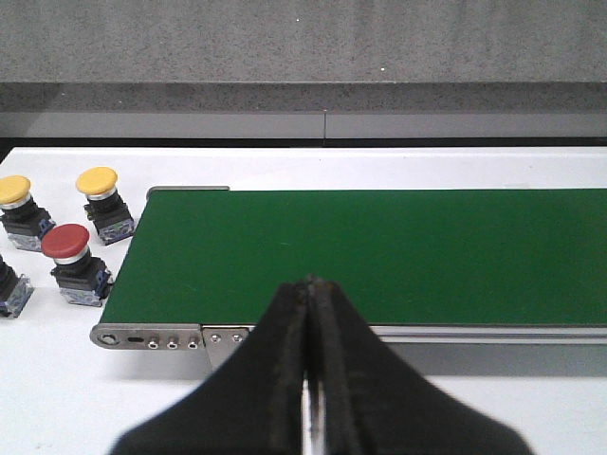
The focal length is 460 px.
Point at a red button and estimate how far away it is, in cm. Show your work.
Position in the image: (64, 241)
Opposite edges: (42, 241), (87, 241)
Size in the image = 87 - 42 = 45 px
Actual size ≈ 3.7 cm
Depth = focal length * actual size / size in the image = 460 * 3.7 / 45 = 37.8 cm
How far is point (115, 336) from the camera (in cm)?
33.8
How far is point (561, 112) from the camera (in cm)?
57.7
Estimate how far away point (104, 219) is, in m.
0.470
